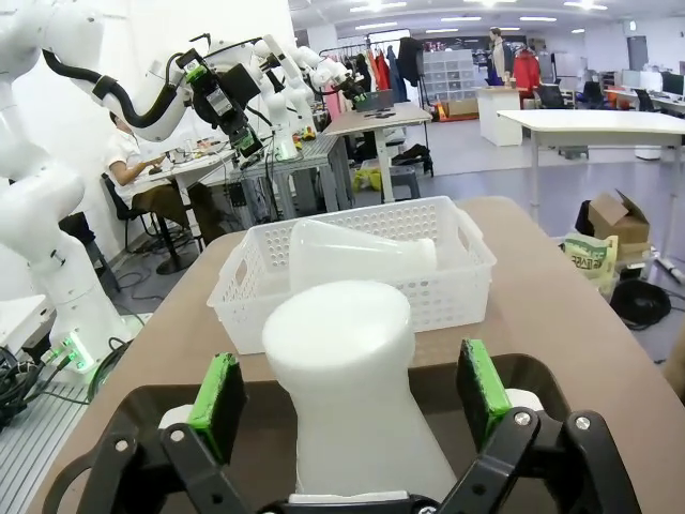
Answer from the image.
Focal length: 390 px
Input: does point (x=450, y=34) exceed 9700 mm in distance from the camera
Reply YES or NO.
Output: NO
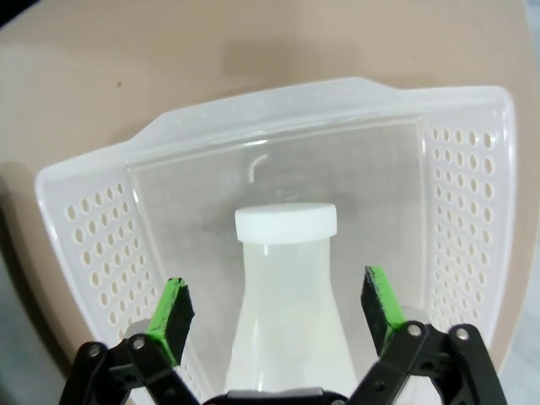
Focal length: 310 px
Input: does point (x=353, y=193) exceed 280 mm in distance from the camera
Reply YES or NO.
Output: NO
